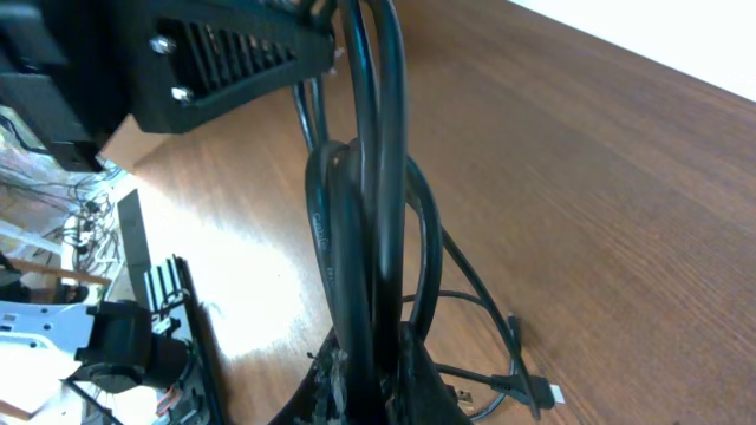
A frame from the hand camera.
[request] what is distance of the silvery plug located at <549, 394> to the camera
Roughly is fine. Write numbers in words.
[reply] thirty-seven centimetres
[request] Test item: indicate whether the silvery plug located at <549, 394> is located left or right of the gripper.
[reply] right
